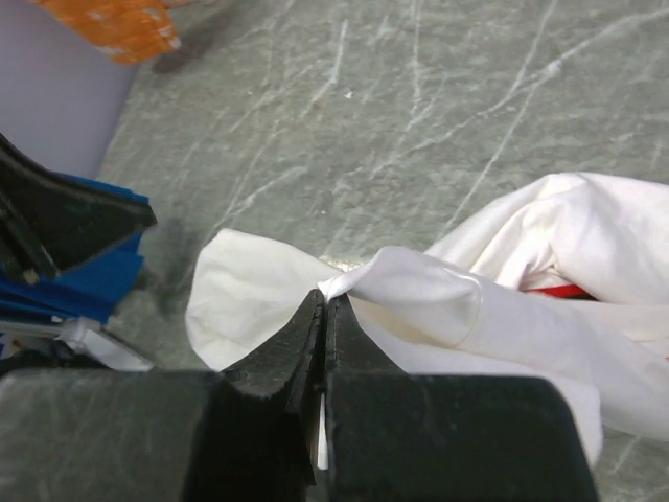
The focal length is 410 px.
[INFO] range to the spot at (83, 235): 30cm
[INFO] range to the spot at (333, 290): 14cm
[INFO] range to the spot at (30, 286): 43cm
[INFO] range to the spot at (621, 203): 33cm
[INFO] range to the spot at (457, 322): 18cm
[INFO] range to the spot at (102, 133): 76cm
